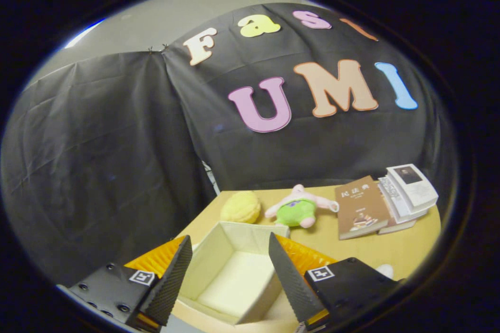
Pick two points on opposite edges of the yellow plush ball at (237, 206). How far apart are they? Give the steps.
Physical size: about 15.1 cm
Endpoints: (223, 205), (261, 208)
Size in the image = sqrt((261 - 223)^2 + (208 - 205)^2) = 38 px
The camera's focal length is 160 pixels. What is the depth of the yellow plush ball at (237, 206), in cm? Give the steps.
Depth = focal length * physical size / size in the image = 160 * 15.1 / 38 = 63.6 cm
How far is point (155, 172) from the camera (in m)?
0.785
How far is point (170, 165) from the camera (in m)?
0.866
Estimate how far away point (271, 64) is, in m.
0.558
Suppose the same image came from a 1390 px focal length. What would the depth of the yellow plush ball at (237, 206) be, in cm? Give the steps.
Depth = focal length * physical size / size in the image = 1390 * 15.1 / 38 = 552.3 cm
